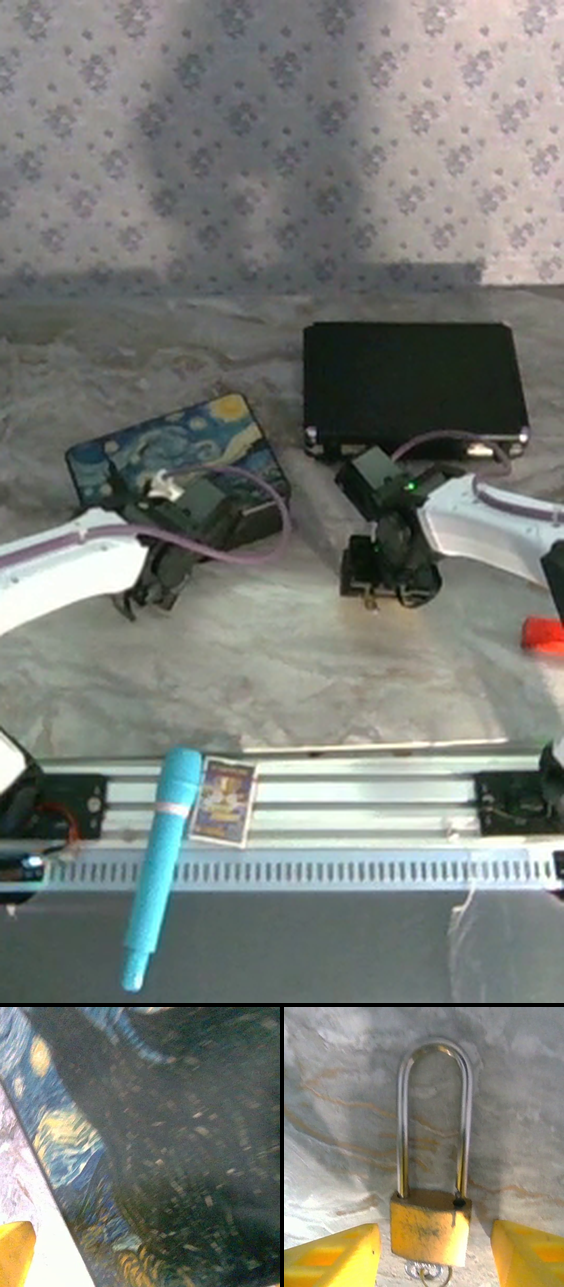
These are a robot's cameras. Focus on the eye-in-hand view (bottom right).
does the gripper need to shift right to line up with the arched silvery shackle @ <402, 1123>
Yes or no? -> No
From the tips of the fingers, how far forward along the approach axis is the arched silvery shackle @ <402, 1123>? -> 8 millimetres
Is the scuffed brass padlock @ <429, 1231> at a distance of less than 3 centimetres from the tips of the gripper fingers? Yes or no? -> Yes
